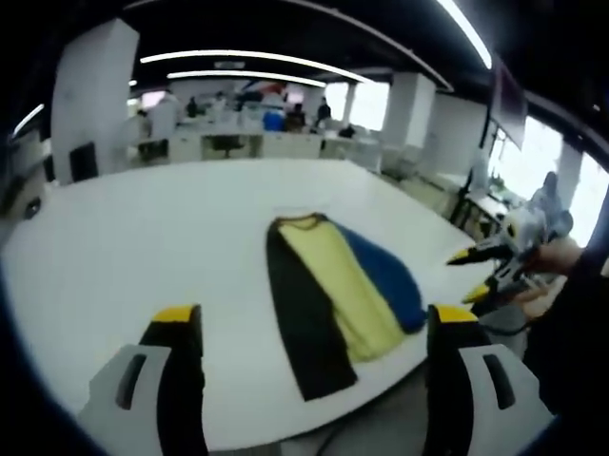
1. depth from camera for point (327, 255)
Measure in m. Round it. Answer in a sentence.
In camera coordinates, point (327, 255) has a depth of 0.47 m.
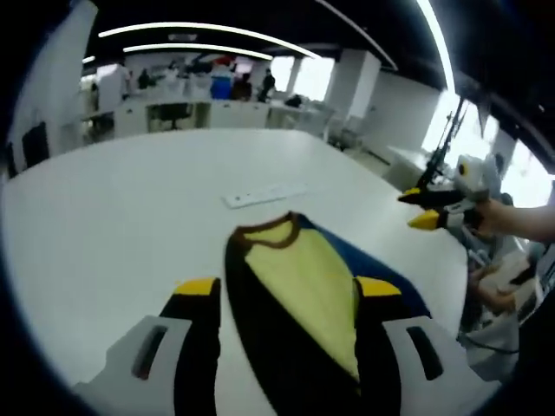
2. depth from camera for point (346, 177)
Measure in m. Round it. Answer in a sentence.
In camera coordinates, point (346, 177) has a depth of 0.70 m.
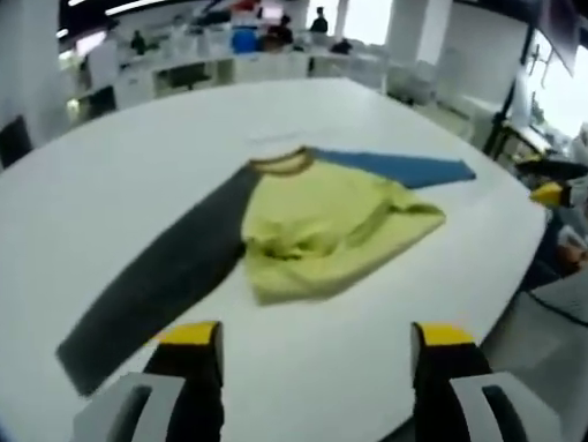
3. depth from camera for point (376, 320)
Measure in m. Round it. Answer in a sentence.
In camera coordinates, point (376, 320) has a depth of 0.26 m.
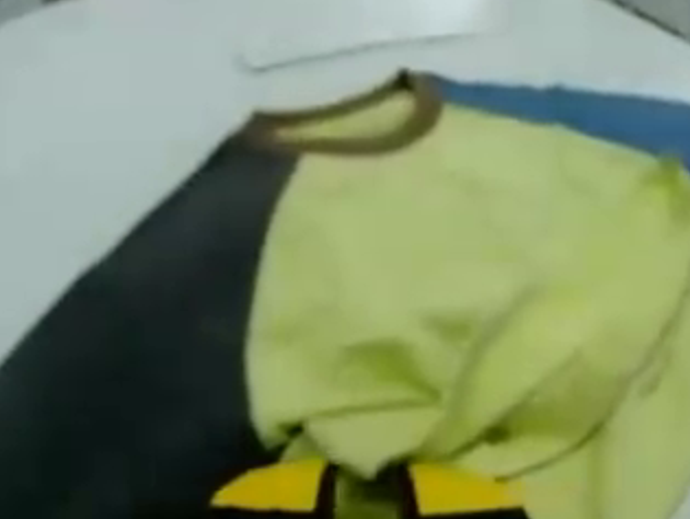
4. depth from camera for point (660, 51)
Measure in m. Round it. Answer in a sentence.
In camera coordinates, point (660, 51) has a depth of 0.51 m.
